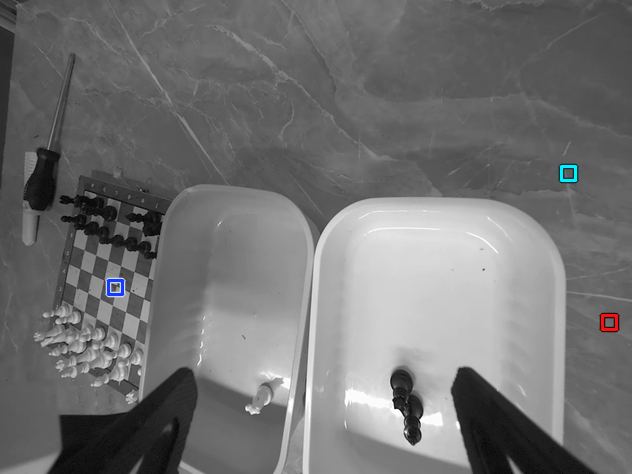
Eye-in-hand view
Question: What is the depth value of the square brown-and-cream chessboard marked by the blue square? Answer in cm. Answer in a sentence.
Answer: It's about 36.3 centimetres away.

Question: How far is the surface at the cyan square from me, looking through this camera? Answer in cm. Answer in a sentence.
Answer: I'd estimate 21.1 centimetres.

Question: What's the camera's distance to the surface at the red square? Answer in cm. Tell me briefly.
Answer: Somewhere near 20.1 centimetres.

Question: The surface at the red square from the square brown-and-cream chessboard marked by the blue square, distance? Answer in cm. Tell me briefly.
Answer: Close to 51.8 centimetres.

